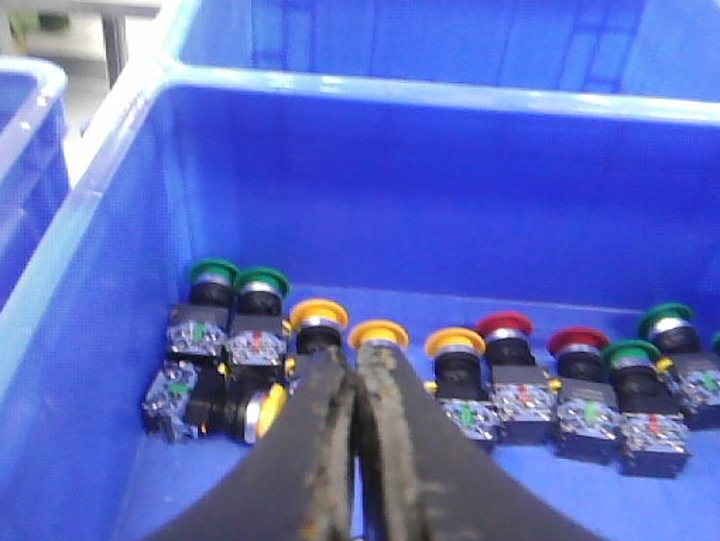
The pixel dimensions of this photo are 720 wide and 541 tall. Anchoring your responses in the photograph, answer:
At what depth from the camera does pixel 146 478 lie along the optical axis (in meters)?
0.39

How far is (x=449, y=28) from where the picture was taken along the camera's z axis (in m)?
0.70

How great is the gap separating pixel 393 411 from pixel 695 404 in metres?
0.39

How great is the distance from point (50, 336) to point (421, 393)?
0.21 meters

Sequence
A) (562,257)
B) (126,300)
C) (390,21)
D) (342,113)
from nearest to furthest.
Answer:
(126,300) → (342,113) → (562,257) → (390,21)

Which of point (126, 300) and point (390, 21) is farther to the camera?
point (390, 21)

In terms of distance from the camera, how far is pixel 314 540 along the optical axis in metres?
0.06

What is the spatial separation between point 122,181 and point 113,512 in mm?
167

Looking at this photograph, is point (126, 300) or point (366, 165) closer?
point (126, 300)

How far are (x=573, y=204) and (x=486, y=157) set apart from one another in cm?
7.0

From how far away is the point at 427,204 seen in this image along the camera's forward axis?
44.9cm

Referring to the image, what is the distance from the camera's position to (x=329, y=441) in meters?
0.09

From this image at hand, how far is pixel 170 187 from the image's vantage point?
420 mm

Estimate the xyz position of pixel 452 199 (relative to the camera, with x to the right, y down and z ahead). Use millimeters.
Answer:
(60, -46, 446)

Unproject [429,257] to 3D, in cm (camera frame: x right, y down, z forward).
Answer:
(4.9, -0.9, 48.1)

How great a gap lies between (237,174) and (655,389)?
0.946 feet

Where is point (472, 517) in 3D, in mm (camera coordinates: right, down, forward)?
(10, 23, 66)

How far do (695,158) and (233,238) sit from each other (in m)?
0.30

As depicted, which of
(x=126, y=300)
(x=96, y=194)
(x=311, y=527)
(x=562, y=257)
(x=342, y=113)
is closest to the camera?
(x=311, y=527)

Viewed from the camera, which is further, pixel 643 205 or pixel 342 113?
pixel 643 205

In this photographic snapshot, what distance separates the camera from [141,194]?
370 mm

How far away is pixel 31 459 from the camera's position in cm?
26.0

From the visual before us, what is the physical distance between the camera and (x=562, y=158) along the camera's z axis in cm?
42.3
